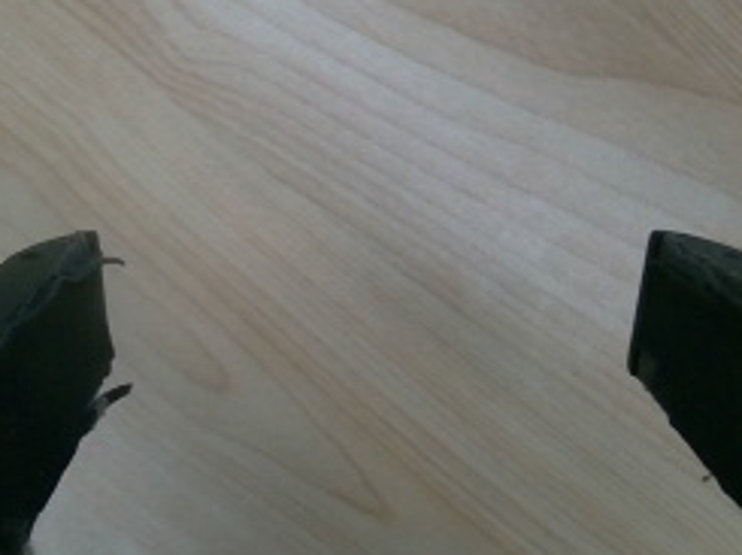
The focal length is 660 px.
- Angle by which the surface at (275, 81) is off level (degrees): 0
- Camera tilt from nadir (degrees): 5
